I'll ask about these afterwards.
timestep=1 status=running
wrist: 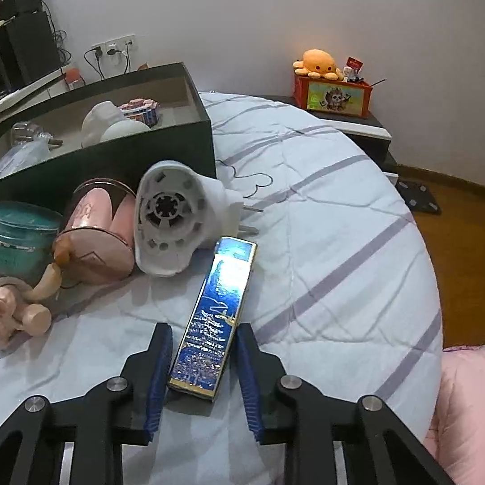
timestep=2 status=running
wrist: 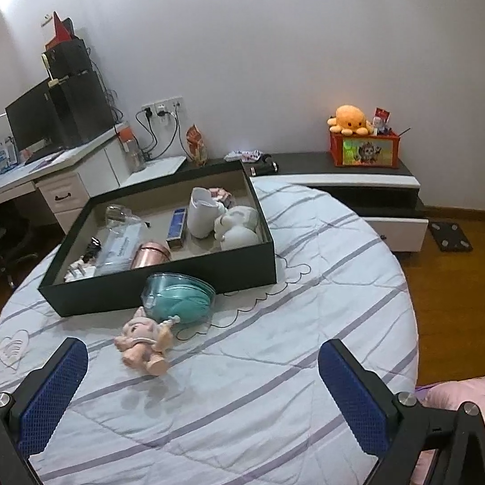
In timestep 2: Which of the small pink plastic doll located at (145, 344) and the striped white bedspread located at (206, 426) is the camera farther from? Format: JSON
{"answer": "small pink plastic doll"}
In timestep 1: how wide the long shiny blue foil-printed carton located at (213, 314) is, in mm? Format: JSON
{"answer_mm": 19}
